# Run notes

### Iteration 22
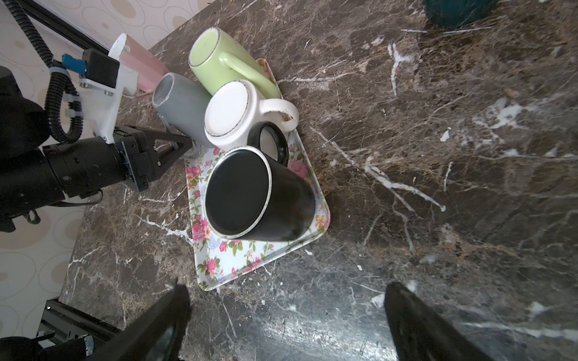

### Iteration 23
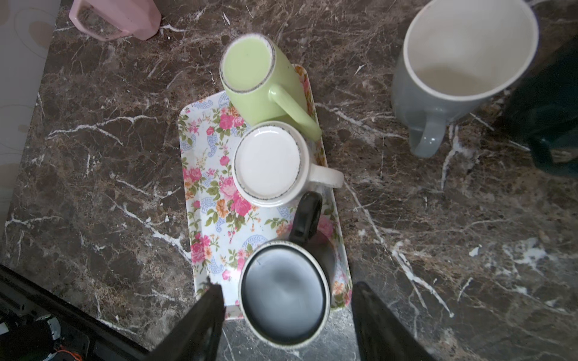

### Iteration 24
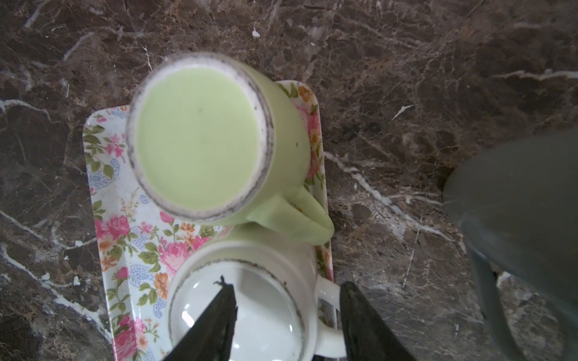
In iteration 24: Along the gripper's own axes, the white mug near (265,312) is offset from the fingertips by 0.010m left, 0.011m down and 0.001m back.
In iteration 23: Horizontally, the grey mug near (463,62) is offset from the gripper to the right.
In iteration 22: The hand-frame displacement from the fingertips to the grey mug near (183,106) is 0.149m left, 0.044m up and 0.243m forward.
